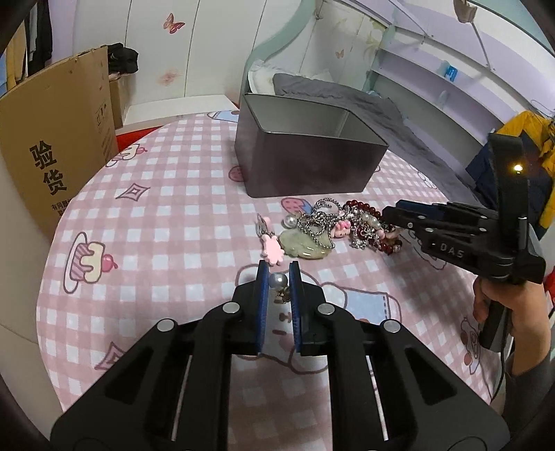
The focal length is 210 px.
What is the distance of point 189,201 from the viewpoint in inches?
6.88

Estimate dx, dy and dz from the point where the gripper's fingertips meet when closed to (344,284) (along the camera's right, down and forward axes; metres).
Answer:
(0.051, 0.020, 0.025)

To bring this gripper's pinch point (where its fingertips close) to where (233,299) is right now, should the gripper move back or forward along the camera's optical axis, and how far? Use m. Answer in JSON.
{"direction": "back", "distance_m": 0.045}

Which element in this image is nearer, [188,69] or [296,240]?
[296,240]

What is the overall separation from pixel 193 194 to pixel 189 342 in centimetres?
14.1

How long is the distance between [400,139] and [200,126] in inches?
45.76

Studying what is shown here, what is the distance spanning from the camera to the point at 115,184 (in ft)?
0.540

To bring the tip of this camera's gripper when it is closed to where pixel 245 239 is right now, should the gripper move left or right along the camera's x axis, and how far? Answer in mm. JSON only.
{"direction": "left", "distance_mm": 25}

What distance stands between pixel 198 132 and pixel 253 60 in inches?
47.47

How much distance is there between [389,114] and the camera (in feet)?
4.354

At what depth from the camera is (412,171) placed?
34.1 cm

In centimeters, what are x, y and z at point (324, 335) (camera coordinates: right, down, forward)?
(1.6, 4.4, 6.8)

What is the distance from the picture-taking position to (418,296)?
0.523ft

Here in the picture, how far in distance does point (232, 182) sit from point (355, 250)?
131 millimetres

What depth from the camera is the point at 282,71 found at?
1219 mm

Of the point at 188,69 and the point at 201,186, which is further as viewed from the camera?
the point at 188,69

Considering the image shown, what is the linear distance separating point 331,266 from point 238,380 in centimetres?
11.0

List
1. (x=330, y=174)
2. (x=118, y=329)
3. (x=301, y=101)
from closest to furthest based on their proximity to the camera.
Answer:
(x=118, y=329) → (x=330, y=174) → (x=301, y=101)

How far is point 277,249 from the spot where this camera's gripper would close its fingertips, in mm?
30

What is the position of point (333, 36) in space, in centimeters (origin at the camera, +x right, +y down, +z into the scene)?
(40.4, -131.0, 114.9)

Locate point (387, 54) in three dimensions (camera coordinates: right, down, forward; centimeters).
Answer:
(95.8, -140.9, 132.6)

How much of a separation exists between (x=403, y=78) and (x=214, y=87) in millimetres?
1478

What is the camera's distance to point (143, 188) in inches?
6.71

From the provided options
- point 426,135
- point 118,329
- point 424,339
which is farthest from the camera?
point 426,135

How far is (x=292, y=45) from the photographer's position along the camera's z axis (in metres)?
1.123

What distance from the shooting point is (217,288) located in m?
0.132

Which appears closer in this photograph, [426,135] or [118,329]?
[118,329]
